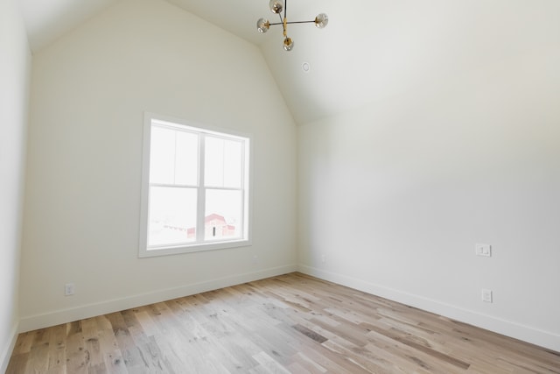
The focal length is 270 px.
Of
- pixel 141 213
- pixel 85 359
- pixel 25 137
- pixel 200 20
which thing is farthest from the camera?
pixel 200 20

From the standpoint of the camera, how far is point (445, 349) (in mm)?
2312

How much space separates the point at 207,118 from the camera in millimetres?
3873

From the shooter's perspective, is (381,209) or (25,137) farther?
(381,209)

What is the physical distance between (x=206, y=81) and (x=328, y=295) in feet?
11.4

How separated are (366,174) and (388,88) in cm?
120

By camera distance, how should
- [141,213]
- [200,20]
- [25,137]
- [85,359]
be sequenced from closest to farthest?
[85,359]
[25,137]
[141,213]
[200,20]

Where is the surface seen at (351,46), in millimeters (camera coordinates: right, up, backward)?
(924, 1813, -3484)

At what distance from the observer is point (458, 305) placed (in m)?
2.92

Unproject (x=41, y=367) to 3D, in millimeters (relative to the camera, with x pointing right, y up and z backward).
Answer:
(-1788, -1352, -2018)

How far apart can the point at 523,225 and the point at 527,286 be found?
1.86ft

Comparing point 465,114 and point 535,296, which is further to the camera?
point 465,114

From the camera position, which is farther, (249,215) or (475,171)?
(249,215)

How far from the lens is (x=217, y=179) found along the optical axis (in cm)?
414

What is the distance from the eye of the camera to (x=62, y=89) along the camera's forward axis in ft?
9.20

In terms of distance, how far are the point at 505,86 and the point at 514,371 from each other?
2.54 meters

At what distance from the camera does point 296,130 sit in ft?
16.7

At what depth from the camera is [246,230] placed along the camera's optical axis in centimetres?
432

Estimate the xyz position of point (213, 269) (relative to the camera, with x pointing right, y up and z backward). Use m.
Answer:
(-0.96, -1.18, -3.87)

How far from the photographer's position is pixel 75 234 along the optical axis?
2826mm

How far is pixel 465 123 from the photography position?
2.95m

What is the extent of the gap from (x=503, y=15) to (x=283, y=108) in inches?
123

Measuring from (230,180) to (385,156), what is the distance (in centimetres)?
234
